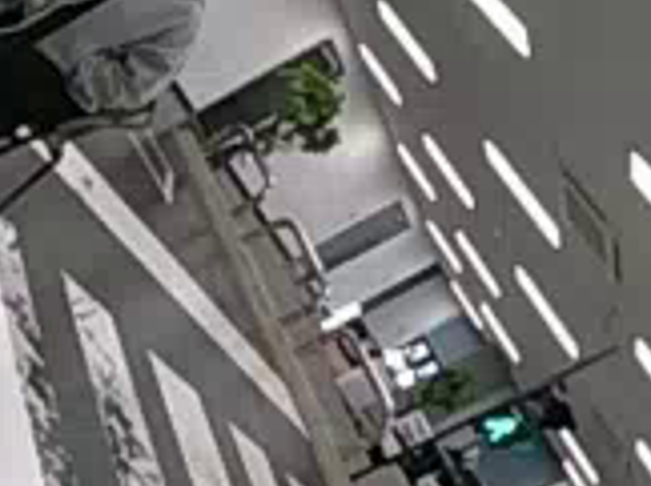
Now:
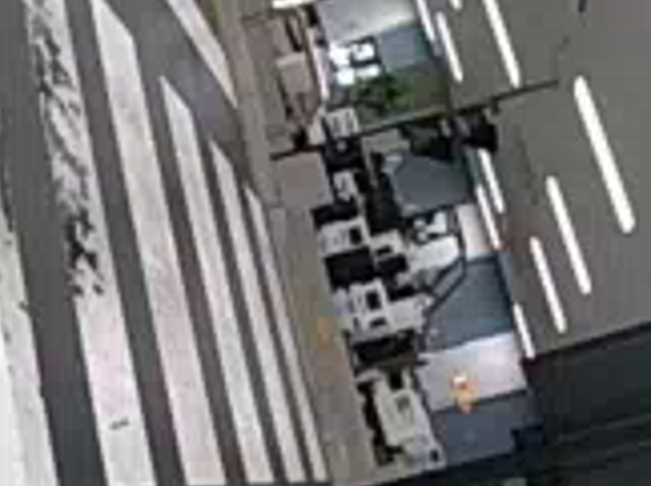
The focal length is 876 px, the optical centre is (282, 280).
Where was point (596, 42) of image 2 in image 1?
[643, 304]
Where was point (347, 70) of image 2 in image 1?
[405, 372]
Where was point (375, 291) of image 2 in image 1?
out of view
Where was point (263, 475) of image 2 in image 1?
out of view
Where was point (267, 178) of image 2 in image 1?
out of view
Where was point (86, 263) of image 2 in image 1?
out of view
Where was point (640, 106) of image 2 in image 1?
out of view
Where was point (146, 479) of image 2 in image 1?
out of view
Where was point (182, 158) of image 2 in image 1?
out of view
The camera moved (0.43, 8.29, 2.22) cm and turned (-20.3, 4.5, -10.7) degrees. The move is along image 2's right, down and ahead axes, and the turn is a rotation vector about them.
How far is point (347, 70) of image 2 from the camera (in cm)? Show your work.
Same point in image 1: (405, 372)
Lens distortion: small
With the camera's turn undone = (405, 372) rotated by (20.3, -4.5, 10.7) degrees = (347, 74)
Shift in y = 74 - 70 = 4 px, too small to triangulate
Depth ~ 784.8 cm
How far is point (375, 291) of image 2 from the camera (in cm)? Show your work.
Same point in image 1: out of view, so can't triangulate
Depth ~ 844.8 cm
